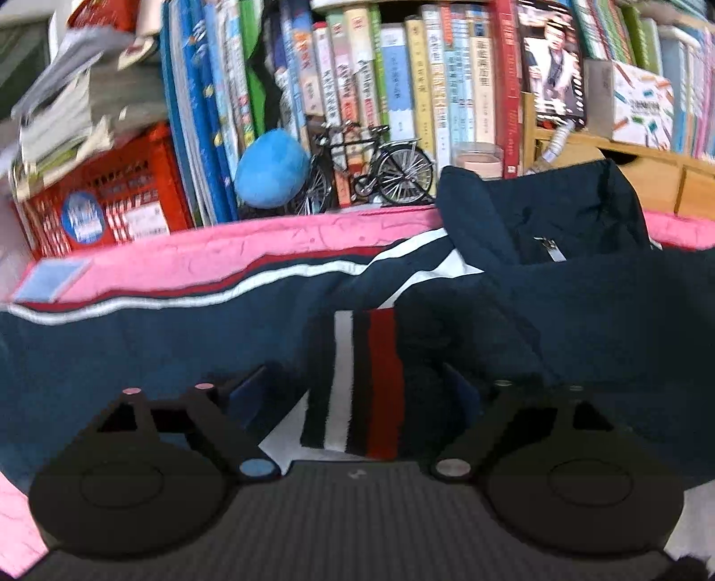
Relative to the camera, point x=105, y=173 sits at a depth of 11 inches.
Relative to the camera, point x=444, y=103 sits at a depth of 12 inches.
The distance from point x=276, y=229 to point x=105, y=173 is 9 inches.
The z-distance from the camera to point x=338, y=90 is 12 inches.
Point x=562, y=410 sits 3 inches from the camera.
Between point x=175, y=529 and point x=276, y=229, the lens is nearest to point x=175, y=529.
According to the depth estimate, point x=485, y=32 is 10 inches from the camera.
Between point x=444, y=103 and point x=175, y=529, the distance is 15 inches.
